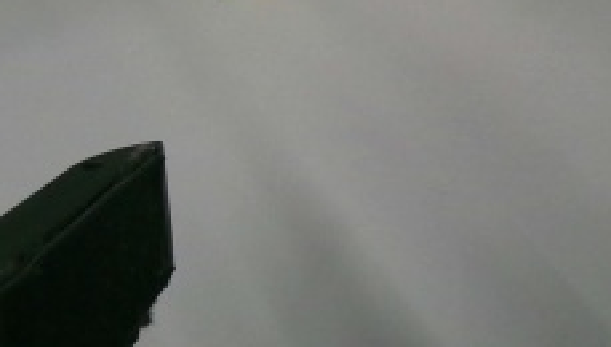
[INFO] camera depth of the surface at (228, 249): 15.1cm
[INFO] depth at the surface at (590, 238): 12.8cm
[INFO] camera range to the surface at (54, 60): 20.2cm
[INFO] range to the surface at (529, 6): 16.6cm
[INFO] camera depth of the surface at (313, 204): 15.1cm
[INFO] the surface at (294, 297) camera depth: 14.0cm
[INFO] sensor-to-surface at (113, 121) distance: 18.1cm
